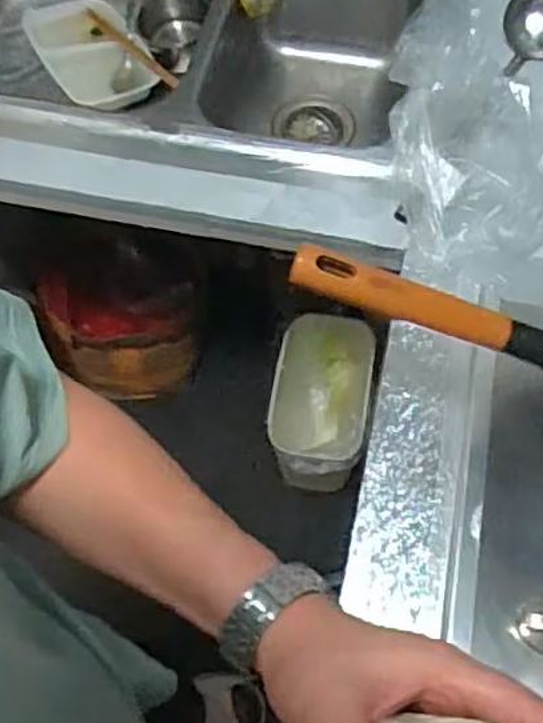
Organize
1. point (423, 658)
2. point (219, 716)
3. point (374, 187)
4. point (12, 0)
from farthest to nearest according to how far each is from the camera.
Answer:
point (219, 716) > point (12, 0) > point (374, 187) > point (423, 658)

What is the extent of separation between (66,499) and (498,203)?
499 millimetres

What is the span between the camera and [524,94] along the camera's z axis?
74.9 cm

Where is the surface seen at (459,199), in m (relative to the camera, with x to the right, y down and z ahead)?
(0.184, -0.159, 0.738)

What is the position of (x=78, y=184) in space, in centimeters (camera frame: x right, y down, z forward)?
(-21.6, -19.8, 85.7)

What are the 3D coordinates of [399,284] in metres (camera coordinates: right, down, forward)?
(0.092, -0.055, 0.544)

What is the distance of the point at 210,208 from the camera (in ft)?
2.72

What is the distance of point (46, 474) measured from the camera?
43.1cm

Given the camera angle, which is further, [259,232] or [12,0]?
[12,0]

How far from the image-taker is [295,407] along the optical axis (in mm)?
1540

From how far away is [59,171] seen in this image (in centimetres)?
88.7

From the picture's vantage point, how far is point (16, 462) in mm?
409

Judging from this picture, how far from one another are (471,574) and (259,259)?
2.792ft

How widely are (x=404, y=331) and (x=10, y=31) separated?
80.2 cm

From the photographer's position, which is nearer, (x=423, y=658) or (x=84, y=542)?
(x=423, y=658)

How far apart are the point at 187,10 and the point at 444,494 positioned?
850mm

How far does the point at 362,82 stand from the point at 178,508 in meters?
0.81

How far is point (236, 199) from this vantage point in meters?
0.84

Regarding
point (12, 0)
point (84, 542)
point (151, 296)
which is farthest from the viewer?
point (151, 296)

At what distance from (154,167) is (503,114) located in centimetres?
38.3

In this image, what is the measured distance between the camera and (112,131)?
2.897 ft

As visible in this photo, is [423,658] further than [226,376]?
No

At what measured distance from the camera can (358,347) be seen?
55.97 inches
